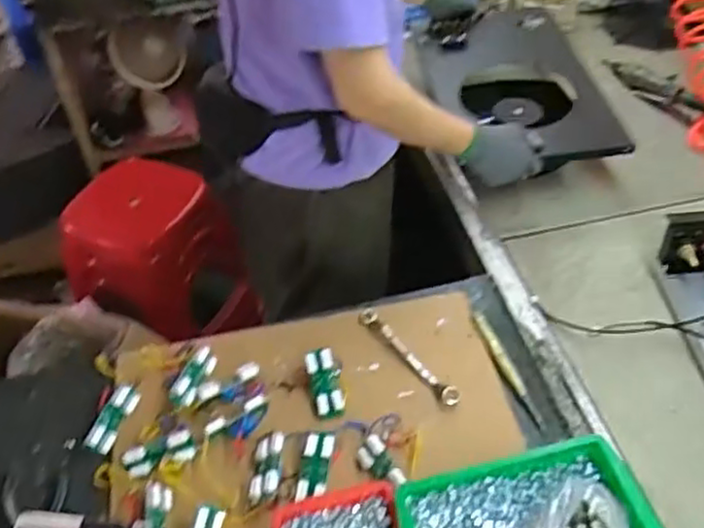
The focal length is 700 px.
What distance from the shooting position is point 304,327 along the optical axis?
39.20 inches

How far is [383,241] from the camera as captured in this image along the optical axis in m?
1.300

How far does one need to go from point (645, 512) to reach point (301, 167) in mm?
666

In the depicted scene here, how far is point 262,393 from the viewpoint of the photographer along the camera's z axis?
88.5cm

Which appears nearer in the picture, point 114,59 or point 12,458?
point 12,458

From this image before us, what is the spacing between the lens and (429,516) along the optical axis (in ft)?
2.414

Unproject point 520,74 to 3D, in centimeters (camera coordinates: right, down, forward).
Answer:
(31.4, -35.2, 130.3)

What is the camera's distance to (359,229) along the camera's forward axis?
1.231 meters

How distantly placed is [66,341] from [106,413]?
57.7cm

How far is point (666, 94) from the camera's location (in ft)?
4.321

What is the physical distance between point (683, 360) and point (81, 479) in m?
0.775

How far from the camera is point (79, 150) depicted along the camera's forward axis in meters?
2.080

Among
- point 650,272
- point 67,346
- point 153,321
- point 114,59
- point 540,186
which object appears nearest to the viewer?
point 650,272

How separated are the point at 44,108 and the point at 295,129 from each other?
145.2cm

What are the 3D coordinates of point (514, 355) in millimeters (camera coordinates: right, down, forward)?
(215, 122, 931)

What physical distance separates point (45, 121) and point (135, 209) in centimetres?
72.3

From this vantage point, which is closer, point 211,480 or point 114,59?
point 211,480

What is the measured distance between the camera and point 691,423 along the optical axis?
86.5 cm

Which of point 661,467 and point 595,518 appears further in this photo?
point 661,467

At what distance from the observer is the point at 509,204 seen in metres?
1.174

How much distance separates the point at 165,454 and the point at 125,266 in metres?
0.933

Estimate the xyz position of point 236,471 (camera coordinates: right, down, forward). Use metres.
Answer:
(-0.138, 0.248, 0.841)

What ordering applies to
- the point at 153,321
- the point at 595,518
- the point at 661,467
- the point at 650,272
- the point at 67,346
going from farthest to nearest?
the point at 153,321
the point at 67,346
the point at 650,272
the point at 661,467
the point at 595,518
